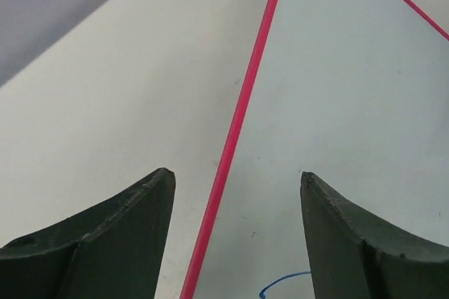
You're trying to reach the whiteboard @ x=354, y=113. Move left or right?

right

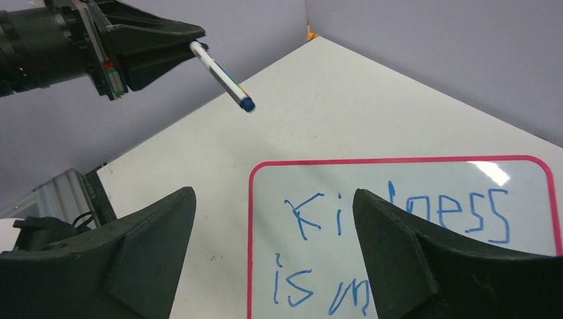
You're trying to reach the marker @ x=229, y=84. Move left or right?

left

